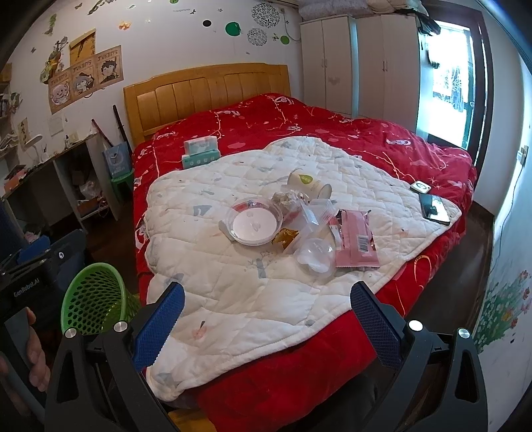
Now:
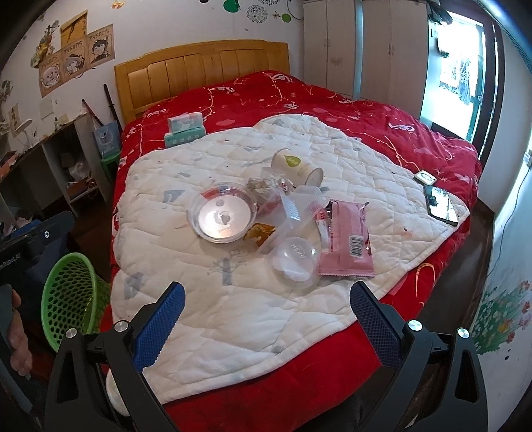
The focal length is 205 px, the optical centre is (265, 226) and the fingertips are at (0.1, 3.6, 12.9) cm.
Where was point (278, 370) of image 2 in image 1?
[312, 338]
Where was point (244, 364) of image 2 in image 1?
[285, 334]
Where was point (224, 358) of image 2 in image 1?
[268, 330]
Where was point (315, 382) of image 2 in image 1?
[342, 346]
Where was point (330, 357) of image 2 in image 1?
[351, 325]
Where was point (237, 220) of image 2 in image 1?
[266, 227]
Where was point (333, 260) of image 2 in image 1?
[345, 255]
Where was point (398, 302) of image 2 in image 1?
[400, 285]
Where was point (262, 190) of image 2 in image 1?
[286, 202]
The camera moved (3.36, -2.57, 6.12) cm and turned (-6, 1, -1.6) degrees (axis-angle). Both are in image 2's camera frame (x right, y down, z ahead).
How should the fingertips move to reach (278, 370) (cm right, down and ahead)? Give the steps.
Same point in image 1: (312, 338)
Lens distortion: too large to triangulate
Depth by eye ≈ 15.1 cm
Right of the camera ≈ 1.2 cm
Down from the camera ≈ 13.0 cm
Offset = (right, down, depth) - fingertips = (1.2, 13.0, 15.1) - (0.1, 3.6, 12.9) = (1.1, 9.4, 2.2) cm
Between the fingers? no
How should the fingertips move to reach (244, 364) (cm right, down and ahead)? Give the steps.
Same point in image 1: (285, 334)
Lens distortion: too large to triangulate
Depth by eye ≈ 15.1 cm
Right of the camera ≈ -1.8 cm
Down from the camera ≈ 12.2 cm
Offset = (right, down, depth) - fingertips = (-1.8, 12.2, 15.1) - (0.1, 3.6, 12.9) = (-1.9, 8.6, 2.2) cm
Between the fingers? no
